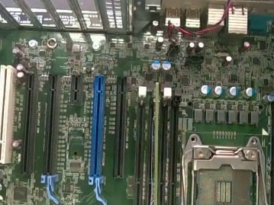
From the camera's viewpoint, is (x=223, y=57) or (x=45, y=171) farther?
(x=223, y=57)

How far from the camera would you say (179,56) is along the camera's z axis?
0.947 ft

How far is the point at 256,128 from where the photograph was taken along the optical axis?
0.917 ft

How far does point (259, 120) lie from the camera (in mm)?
281

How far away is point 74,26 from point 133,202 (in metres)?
0.169

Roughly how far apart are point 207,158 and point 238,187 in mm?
39

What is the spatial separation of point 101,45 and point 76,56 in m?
0.025

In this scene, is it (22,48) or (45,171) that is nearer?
(45,171)

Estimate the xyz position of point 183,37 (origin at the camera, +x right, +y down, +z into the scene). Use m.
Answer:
(0.044, -0.061, 0.291)

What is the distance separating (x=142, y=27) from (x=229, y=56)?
8.6cm

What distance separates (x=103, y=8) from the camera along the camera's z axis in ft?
0.793

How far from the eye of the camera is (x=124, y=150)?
0.897 feet

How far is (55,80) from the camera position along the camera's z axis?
0.913ft

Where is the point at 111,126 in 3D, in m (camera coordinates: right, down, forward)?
(-0.024, 0.023, 0.277)

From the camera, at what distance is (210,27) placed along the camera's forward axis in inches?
10.67

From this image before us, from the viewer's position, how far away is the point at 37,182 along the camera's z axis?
268 mm
